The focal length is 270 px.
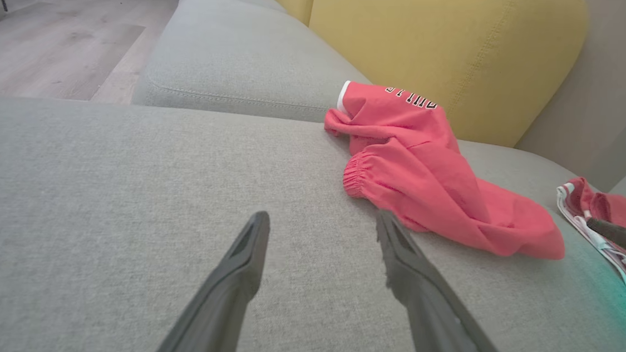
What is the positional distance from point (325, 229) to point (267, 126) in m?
0.18

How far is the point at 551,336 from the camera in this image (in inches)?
6.98

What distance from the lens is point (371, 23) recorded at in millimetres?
865

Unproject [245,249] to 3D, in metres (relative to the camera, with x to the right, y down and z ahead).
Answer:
(-0.021, 0.023, 0.085)

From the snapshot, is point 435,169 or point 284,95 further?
point 284,95

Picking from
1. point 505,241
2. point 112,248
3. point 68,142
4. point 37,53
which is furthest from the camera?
point 37,53

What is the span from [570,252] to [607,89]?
1.813ft

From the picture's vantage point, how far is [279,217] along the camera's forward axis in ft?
0.68

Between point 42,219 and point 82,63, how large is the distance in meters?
1.46

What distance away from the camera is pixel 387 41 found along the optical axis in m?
0.79

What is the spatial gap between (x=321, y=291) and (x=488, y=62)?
0.58m

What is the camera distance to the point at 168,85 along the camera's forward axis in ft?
1.54

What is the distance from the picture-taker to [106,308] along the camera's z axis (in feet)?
0.43

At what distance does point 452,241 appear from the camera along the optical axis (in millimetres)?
229

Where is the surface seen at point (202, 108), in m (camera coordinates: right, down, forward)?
(-0.188, -0.116, 0.478)

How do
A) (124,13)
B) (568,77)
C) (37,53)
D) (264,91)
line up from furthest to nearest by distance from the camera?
(124,13), (37,53), (568,77), (264,91)

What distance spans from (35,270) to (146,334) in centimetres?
7.3

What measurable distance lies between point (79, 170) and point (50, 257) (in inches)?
3.27

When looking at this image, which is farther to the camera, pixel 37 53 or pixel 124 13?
pixel 124 13

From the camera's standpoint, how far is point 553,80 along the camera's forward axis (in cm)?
59.3

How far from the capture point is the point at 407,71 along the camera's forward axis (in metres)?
0.70

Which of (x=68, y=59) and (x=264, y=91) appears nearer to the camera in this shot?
(x=264, y=91)

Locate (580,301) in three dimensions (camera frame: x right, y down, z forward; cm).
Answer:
(23.1, 10.7, 21.1)
